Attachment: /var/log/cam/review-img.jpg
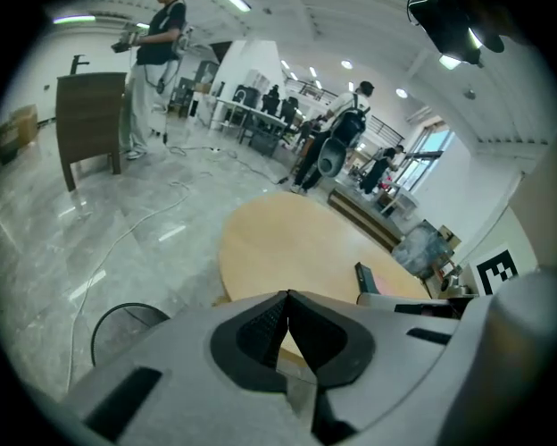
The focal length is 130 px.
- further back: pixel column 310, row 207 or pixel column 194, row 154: Pixel column 194, row 154.
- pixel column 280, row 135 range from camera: 2525 mm.
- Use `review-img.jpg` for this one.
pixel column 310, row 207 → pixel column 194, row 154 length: 1618 mm.
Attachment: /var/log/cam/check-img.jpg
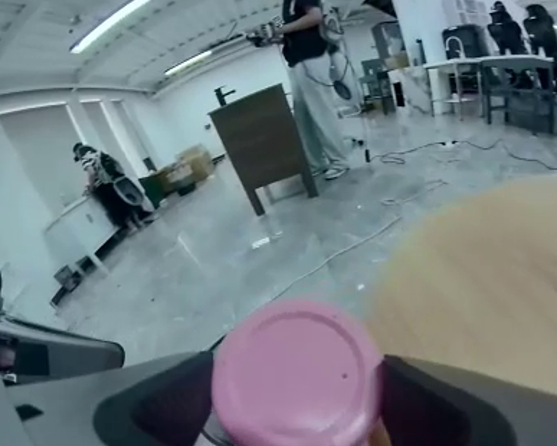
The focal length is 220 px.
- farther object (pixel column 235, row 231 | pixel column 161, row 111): Pixel column 161, row 111.
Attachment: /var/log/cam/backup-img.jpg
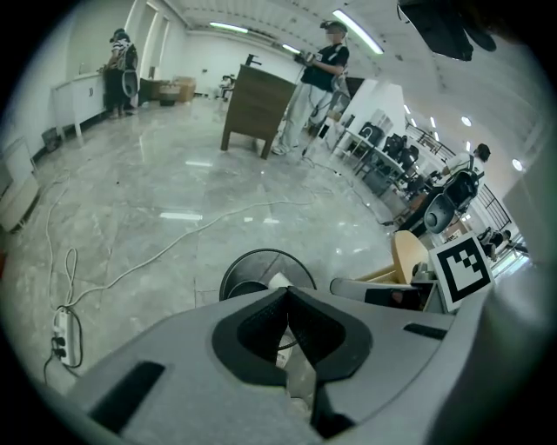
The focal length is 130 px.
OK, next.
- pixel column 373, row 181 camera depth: 2555 mm.
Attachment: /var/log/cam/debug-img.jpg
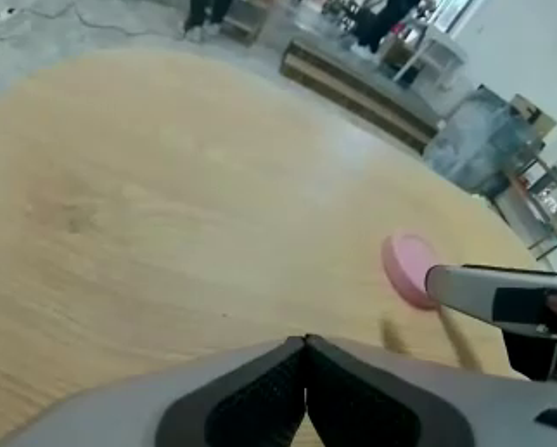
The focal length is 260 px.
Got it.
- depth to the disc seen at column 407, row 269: 207 mm.
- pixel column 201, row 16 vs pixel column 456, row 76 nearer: Pixel column 201, row 16.
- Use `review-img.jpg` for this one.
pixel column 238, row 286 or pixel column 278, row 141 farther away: Pixel column 278, row 141.
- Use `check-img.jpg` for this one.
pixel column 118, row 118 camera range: 4007 mm.
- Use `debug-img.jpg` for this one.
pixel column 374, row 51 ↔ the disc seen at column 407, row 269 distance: 3148 mm.
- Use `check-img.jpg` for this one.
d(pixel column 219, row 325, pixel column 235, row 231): 783 mm.
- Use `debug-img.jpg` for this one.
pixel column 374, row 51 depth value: 2475 mm.
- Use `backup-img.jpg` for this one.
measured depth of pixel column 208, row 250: 512 mm.
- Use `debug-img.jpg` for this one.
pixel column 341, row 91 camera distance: 1867 mm.
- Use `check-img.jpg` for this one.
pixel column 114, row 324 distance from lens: 1060 mm.
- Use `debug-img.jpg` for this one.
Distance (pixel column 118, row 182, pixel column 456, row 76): 3367 mm.
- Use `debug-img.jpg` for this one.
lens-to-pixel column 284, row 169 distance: 243 mm.
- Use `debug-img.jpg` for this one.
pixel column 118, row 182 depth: 158 mm.
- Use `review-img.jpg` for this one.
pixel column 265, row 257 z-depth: 229 mm.
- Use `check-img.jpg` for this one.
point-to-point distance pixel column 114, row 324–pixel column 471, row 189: 2178 mm.
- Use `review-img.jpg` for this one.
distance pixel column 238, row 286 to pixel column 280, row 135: 3025 mm.
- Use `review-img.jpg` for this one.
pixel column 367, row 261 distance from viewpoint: 363 mm.
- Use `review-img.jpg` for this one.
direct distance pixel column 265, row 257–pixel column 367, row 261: 330 mm.
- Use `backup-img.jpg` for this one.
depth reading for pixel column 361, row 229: 1184 mm.
